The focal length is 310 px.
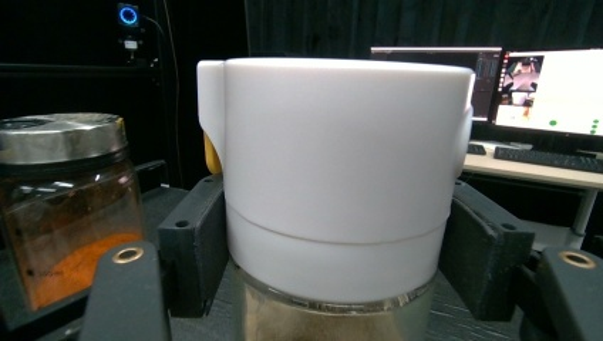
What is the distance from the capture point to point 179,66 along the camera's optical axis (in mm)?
1286

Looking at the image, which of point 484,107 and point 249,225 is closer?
point 249,225

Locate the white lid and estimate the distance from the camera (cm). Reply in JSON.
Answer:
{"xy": [342, 176], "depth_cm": 6.0}

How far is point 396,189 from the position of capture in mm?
62

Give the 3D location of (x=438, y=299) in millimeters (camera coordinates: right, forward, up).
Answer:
(84, 186, -77)

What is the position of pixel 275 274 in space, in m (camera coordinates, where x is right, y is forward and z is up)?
(-0.006, 0.072, -0.024)

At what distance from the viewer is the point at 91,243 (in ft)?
0.45

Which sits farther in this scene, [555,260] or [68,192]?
[68,192]

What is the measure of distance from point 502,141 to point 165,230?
206.4 centimetres

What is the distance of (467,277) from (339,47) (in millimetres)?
2332

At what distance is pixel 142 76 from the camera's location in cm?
122.5

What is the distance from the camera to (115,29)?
3.766ft

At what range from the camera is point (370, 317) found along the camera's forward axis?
0.07 m

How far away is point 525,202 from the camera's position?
140.1 centimetres

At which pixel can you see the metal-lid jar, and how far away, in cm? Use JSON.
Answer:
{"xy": [64, 206], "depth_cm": 13.0}

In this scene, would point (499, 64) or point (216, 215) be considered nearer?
point (216, 215)

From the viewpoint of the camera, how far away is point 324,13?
217.8 cm

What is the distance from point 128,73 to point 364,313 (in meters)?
1.34

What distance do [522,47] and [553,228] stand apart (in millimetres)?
901
